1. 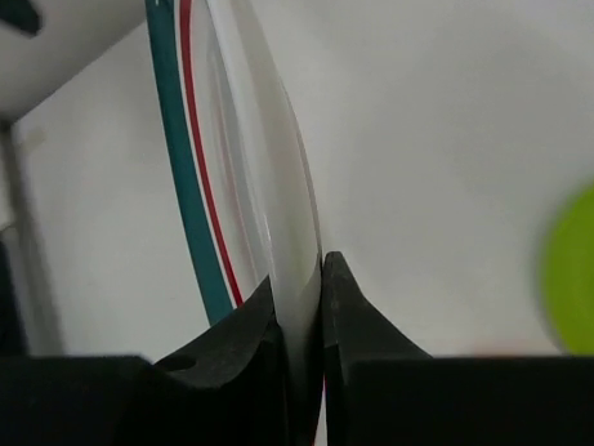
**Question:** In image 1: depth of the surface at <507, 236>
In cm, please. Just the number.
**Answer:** 33.5

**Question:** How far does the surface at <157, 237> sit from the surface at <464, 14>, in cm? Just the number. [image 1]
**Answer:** 32.7

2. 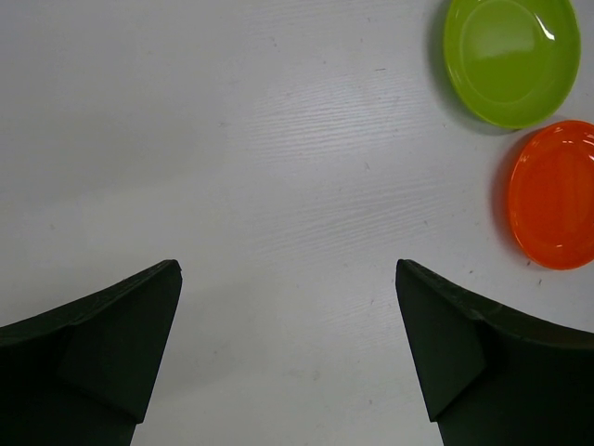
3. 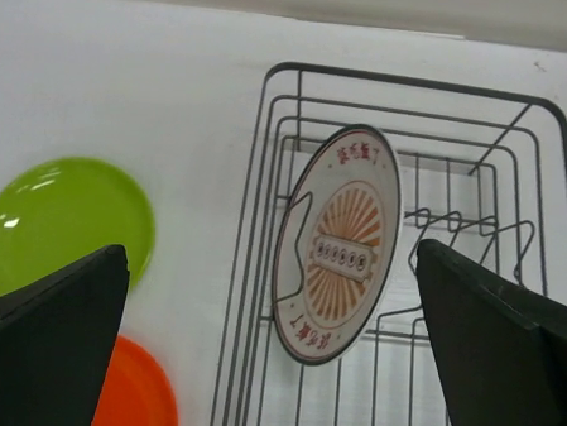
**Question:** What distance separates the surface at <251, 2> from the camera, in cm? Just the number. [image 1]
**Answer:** 51.7

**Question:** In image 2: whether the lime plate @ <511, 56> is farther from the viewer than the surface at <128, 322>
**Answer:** yep

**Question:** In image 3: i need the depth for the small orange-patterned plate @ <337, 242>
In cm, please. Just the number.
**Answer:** 37.2

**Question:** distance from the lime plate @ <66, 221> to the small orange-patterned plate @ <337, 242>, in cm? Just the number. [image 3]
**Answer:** 24.9

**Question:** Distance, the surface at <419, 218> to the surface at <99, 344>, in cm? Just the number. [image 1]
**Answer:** 29.4

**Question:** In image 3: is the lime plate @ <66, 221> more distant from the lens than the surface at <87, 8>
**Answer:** nope

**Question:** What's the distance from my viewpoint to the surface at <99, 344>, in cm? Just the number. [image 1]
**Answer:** 45.5

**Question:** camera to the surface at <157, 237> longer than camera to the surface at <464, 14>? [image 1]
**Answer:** yep

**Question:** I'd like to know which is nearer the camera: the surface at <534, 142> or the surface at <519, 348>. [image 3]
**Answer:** surface at <519, 348>

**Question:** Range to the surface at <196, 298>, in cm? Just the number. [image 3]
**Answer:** 44.3

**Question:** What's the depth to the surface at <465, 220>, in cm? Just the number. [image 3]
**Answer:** 47.2

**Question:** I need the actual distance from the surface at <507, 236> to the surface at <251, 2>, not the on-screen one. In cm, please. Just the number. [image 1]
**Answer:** 35.3

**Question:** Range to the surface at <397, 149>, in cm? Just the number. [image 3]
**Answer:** 49.7

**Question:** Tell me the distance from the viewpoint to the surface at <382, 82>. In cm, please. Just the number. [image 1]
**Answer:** 41.7

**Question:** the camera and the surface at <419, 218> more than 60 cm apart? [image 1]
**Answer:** nope

